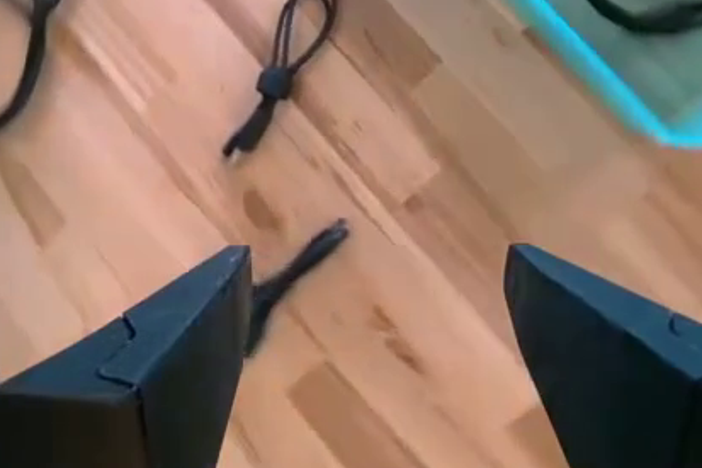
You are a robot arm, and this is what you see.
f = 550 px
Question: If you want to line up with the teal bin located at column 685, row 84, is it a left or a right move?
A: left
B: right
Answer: B

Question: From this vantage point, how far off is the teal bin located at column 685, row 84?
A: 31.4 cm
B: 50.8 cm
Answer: A

